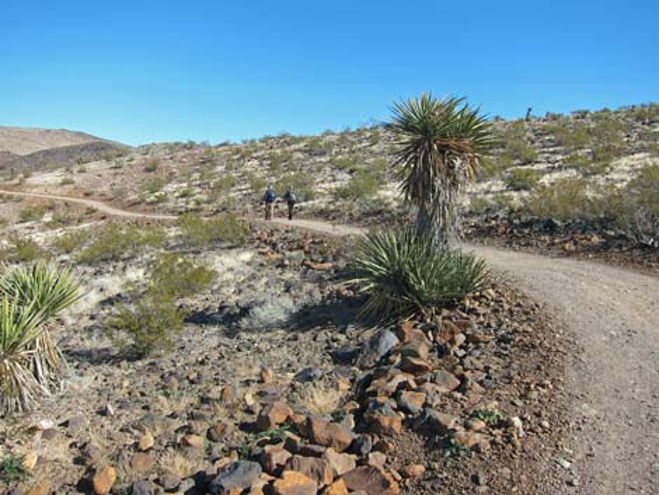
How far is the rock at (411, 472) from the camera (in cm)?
603.7
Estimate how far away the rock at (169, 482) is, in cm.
644.1
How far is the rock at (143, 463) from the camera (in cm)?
694.5
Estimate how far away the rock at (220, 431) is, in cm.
753.9
